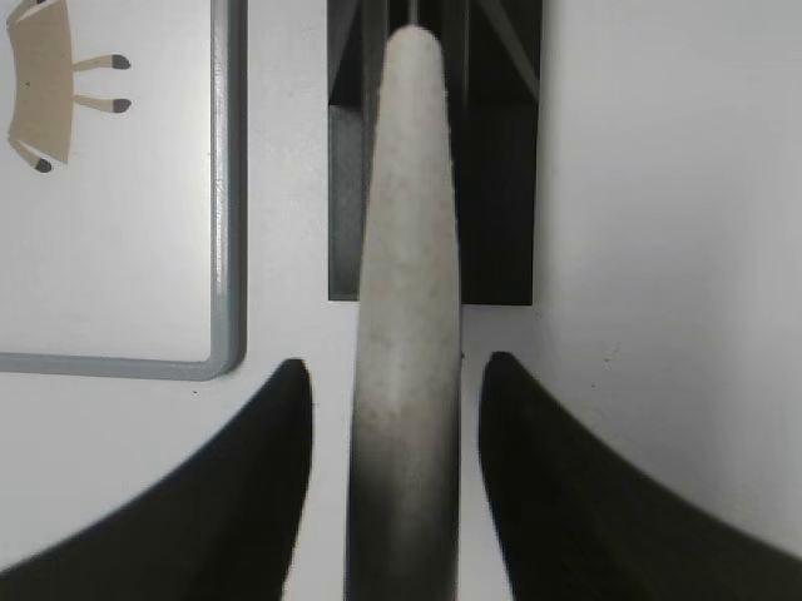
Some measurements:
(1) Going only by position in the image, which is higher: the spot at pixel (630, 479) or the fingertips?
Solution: the fingertips
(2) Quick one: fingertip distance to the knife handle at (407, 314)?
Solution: roughly 30 millimetres
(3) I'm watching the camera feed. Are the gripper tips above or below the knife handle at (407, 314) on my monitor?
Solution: below
